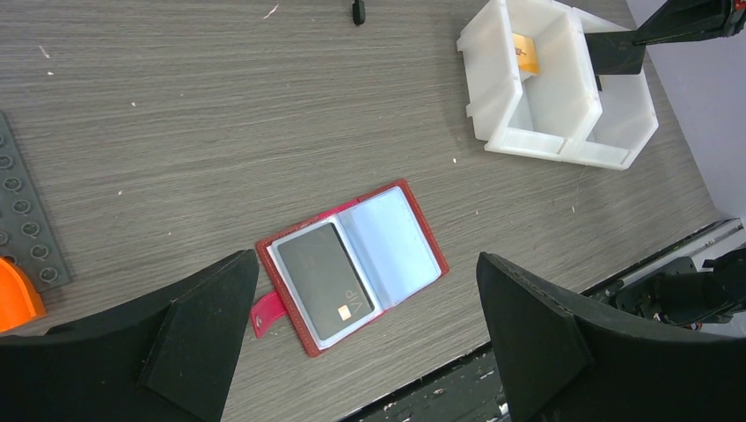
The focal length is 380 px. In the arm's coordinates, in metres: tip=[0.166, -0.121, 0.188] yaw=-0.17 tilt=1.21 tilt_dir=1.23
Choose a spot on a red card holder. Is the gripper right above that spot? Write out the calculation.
Red card holder: pixel (275, 305)
Going straight down, the gripper lands at: (276, 293)
Gap right in the picture ~ 0.000 m
Gap up in the picture ~ -0.009 m
Picture right, in the arm's axes = (cos(yaw), sin(yaw)) = (cos(-0.17), sin(-0.17)) = (0.986, -0.169)
Picture up, in the arm's axes = (-sin(yaw), cos(yaw)) = (0.169, 0.986)
Move = gap right * picture right + gap up * picture up = 0.000 * (0.986, -0.169) + (-0.009) * (0.169, 0.986) = (-0.002, -0.009) m
Target = tip + move = (0.166, -0.121) + (-0.002, -0.009) = (0.164, -0.130) m
Distance to move = sqrt((-0.002)**2 + (-0.009)**2) = 0.009 m
Lined up (within 0.02 m)? 0.009 < 0.02, so yes
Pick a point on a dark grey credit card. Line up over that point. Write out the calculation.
Dark grey credit card: pixel (325, 279)
Going straight down, the gripper lands at: (276, 293)
Gap right in the picture ~ 0.038 m
Gap up in the picture ~ 0.013 m
Picture right, in the arm's axes = (cos(yaw), sin(yaw)) = (cos(-0.17), sin(-0.17)) = (0.986, -0.169)
Picture up, in the arm's axes = (-sin(yaw), cos(yaw)) = (0.169, 0.986)
Move = gap right * picture right + gap up * picture up = 0.038 * (0.986, -0.169) + 0.013 * (0.169, 0.986) = (0.040, 0.006) m
Target = tip + move = (0.166, -0.121) + (0.040, 0.006) = (0.206, -0.115) m
Distance to move = sqrt(0.040**2 + 0.006**2) = 0.040 m
Already lined up (within 0.02 m)? 0.040 >= 0.02, so no
